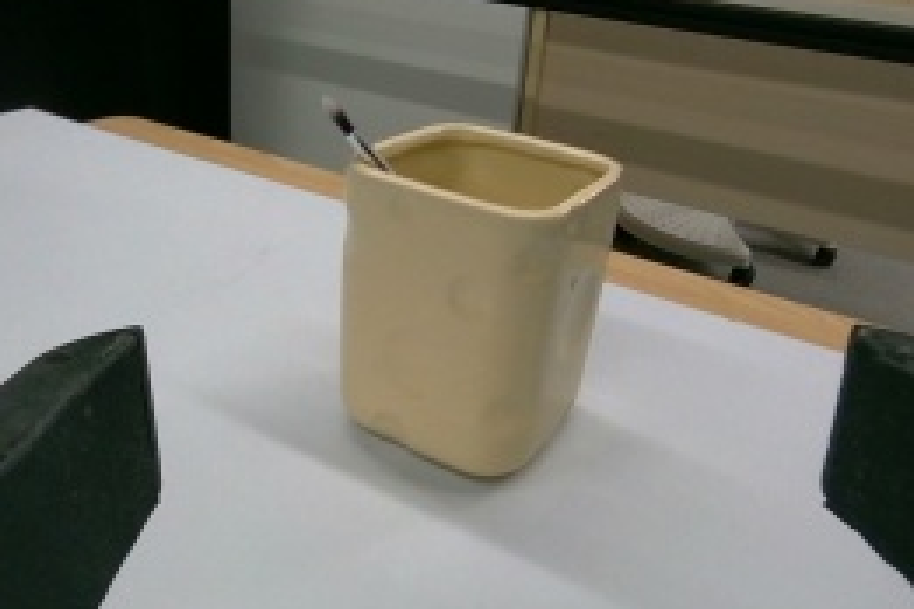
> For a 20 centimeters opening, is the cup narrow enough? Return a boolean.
True
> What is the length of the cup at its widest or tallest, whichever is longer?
13.2 centimeters.
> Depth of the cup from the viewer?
24.0 centimeters.
